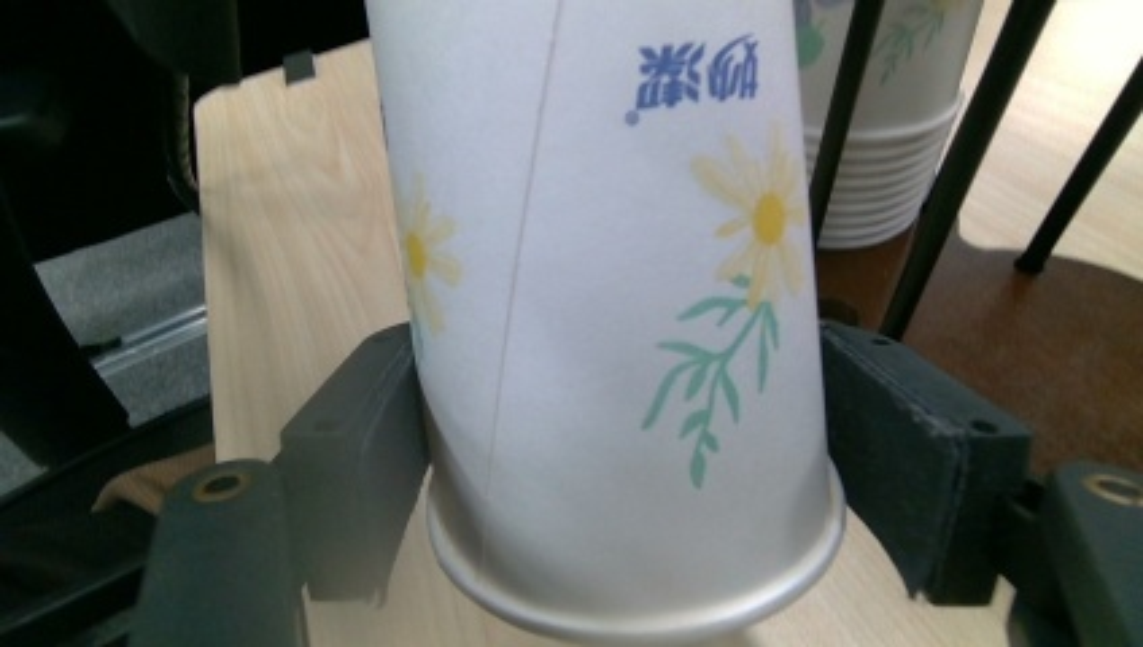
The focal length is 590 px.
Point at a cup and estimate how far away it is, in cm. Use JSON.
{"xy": [607, 295], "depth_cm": 5.5}
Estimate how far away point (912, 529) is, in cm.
6.7
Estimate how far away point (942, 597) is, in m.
0.066
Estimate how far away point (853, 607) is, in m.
0.143
